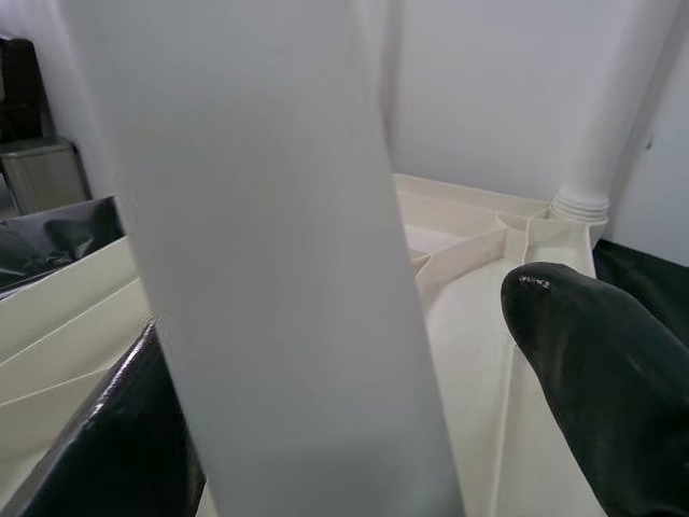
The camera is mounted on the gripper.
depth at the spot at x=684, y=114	35.3 centimeters
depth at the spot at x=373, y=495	6.2 centimeters
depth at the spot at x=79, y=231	43.9 centimeters
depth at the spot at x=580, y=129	40.6 centimeters
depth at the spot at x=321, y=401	5.9 centimeters
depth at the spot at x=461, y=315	31.4 centimeters
